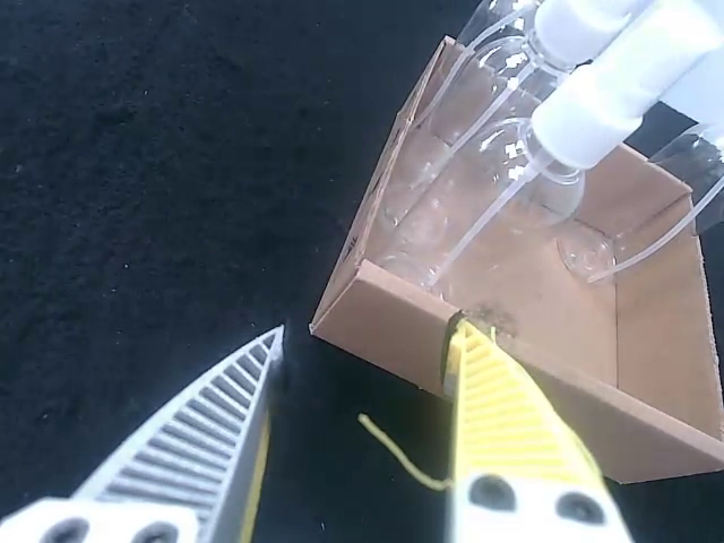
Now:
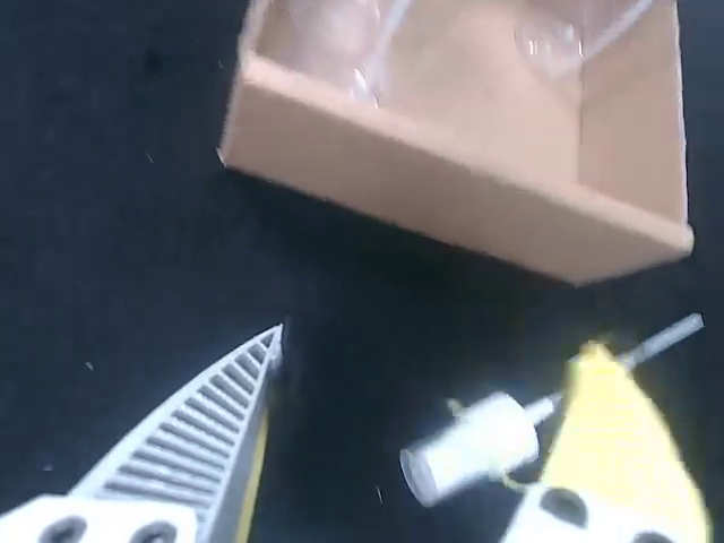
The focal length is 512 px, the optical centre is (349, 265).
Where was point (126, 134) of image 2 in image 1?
[236, 299]
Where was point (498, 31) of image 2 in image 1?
[542, 241]
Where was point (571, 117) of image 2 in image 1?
[607, 321]
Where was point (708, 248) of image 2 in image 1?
out of view
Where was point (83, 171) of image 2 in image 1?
[198, 327]
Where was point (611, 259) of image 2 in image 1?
[653, 464]
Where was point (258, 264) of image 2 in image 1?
[330, 427]
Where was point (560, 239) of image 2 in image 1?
[607, 439]
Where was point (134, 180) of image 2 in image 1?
[237, 339]
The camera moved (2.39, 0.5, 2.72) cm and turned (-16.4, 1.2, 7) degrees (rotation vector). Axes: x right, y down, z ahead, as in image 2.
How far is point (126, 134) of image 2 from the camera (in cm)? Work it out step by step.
Match in image 1: (236, 299)
Lens distortion: small
Without the rotation = (236, 299) rotated by (16.4, -1.2, -7) degrees = (218, 165)
Shift in x = 218 − 126 = 92 px
Pixels from centre = 218 − 349 = -131 px
Depth = (focal length × move right − pixels from centre × move ahead) ÷ shift = (512 × 2.39 − (-131) × 2.72) ÷ 92 = (1223.68 − (-356.32)) ÷ 92 = 1580 ÷ 92 = 17.2 cm
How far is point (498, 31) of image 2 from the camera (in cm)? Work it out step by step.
Match in image 1: (542, 241)
Lens distortion: small
Without the rotation = (542, 241) rotated by (16.4, -1.2, -7) degrees = (528, 64)
Shift in y = 64 − 31 = 33 px
Pixels from centre = 64 − 265 = -201 px
Depth = (focal length × move down − pixels from centre × move ahead) ÷ shift = (512 × 0.5 − (-201) × 2.72) ÷ 33 = (256 − (-546.72)) ÷ 33 = 802.72 ÷ 33 = 24.3 cm
